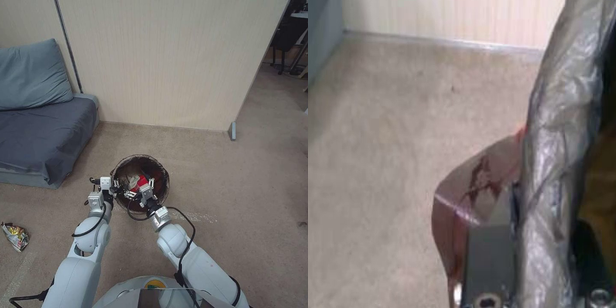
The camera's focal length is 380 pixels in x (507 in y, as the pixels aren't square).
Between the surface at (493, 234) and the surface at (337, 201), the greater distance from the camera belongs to the surface at (337, 201).
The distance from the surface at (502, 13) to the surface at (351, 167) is 497mm.
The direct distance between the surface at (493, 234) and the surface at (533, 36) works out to 906mm.
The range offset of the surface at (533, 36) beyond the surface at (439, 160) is 286mm.
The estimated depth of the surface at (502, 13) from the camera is 968mm.
